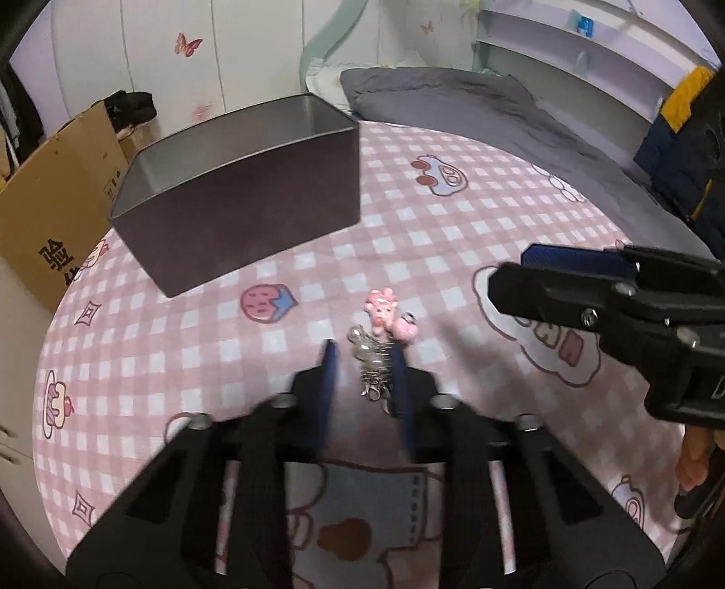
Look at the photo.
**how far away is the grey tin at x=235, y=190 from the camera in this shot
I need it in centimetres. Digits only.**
12.1

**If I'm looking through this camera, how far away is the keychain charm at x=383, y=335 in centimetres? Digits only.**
13.3

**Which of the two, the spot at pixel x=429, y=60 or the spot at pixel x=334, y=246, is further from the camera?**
spot at pixel x=429, y=60

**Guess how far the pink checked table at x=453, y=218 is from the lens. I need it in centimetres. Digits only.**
18.7

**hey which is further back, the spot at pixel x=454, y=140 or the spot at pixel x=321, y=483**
spot at pixel x=454, y=140

